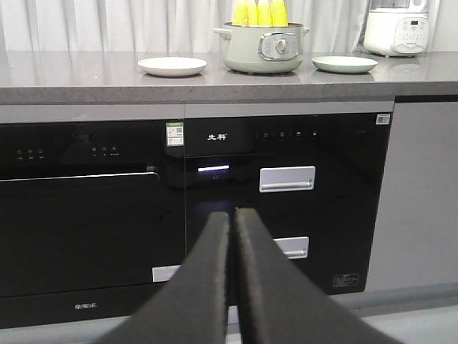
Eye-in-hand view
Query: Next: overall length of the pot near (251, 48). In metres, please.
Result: 0.23 m
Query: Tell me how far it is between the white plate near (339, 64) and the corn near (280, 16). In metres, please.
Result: 0.25 m
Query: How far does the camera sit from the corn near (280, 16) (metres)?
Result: 1.20 m
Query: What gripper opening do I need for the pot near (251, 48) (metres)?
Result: 0.12 m
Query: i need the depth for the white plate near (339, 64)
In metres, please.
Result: 1.26 m
